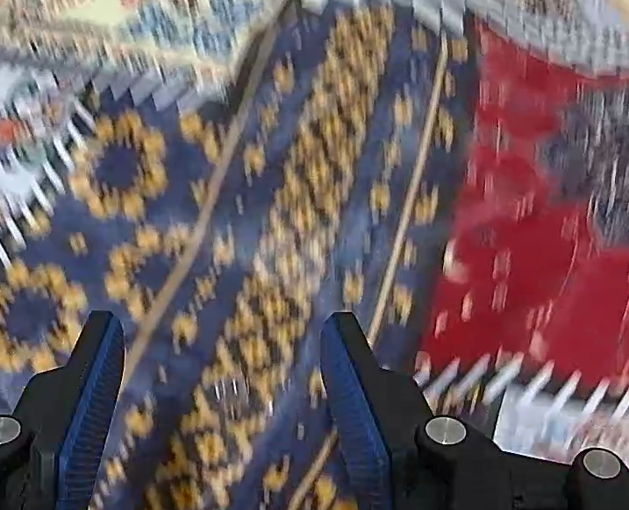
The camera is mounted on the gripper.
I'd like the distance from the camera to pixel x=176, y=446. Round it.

16 cm

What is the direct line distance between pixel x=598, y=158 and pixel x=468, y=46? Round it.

7 cm

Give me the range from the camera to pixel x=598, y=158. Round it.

19 cm

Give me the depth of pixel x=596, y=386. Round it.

14 cm

